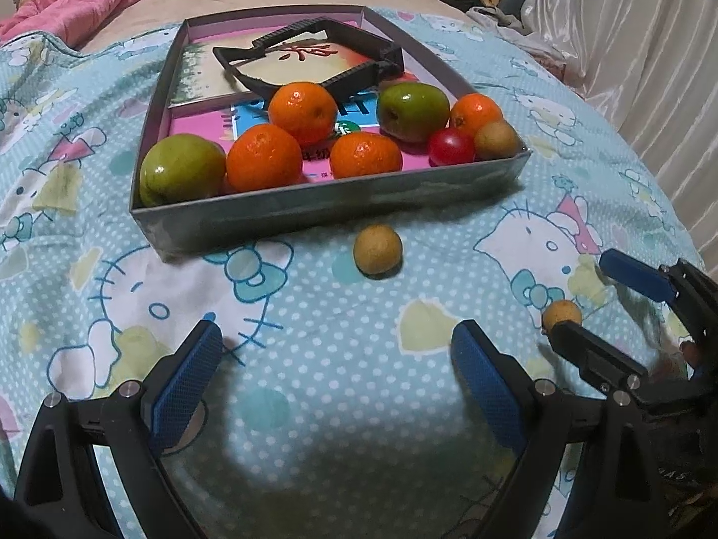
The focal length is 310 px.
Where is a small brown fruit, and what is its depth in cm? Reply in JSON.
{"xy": [377, 247], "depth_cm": 13.7}
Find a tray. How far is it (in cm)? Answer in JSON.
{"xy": [195, 99], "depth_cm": 18.8}
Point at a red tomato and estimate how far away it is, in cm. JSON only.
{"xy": [449, 145], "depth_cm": 16.7}
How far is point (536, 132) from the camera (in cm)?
22.8
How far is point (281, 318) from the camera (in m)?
0.126
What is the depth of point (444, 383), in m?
0.113
